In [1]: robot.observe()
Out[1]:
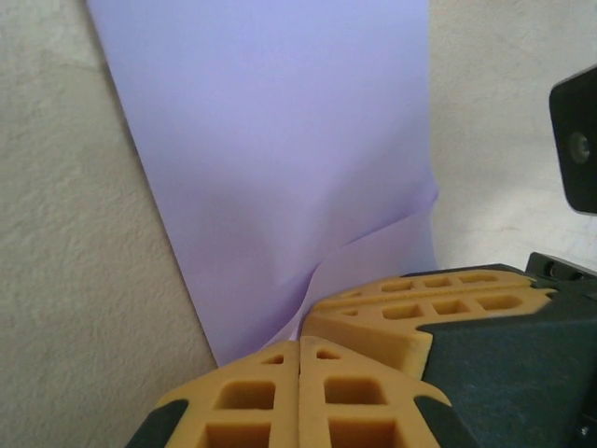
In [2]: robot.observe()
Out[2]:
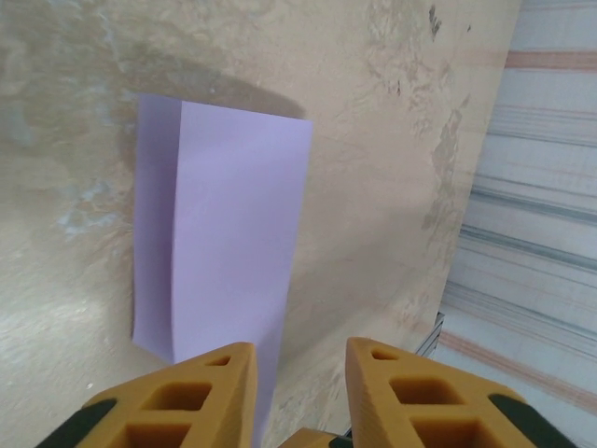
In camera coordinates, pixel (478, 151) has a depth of fifty-seven centimetres.
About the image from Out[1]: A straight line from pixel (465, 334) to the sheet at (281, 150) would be six centimetres long.
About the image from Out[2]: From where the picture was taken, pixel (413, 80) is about thirty centimetres away.
